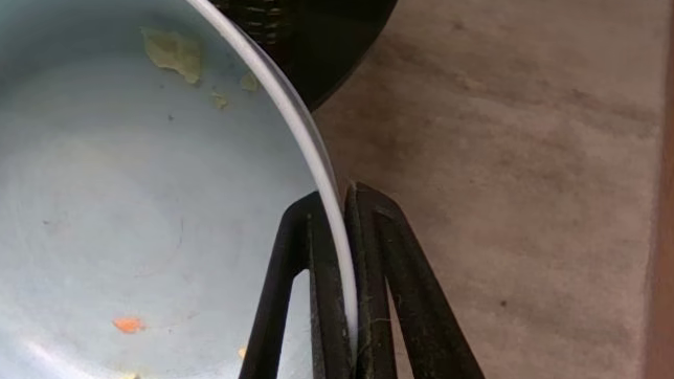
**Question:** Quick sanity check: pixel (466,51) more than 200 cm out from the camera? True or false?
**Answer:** false

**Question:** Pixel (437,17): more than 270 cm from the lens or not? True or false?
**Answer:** false

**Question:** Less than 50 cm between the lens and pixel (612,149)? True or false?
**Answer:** false

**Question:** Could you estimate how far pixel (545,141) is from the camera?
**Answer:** Estimated at 114.1 cm.

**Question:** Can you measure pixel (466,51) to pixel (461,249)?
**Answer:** Around 44.0 cm, point to point.

